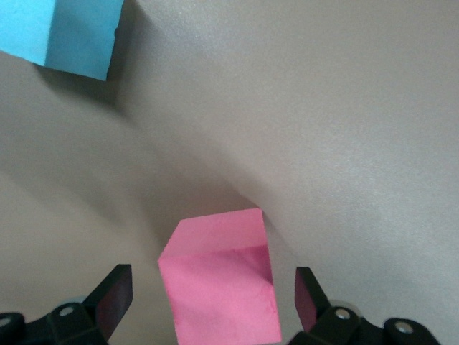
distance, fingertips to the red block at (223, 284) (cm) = 1.8
